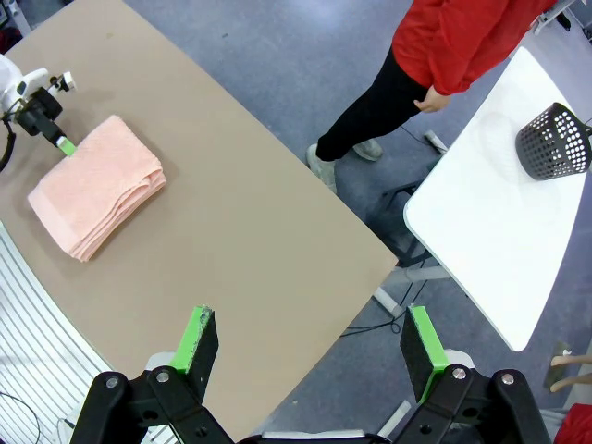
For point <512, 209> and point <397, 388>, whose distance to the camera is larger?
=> Point <397, 388>.
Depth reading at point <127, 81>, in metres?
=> 0.68 m.
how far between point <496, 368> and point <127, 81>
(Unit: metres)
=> 2.40 m.
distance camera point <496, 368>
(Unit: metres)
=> 1.78 m.
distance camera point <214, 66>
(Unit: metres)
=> 1.70 m.
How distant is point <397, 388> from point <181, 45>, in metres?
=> 2.30 m.
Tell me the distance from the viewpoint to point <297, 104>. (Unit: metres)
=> 1.77 m.
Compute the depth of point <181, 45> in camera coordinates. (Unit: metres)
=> 1.68 m.
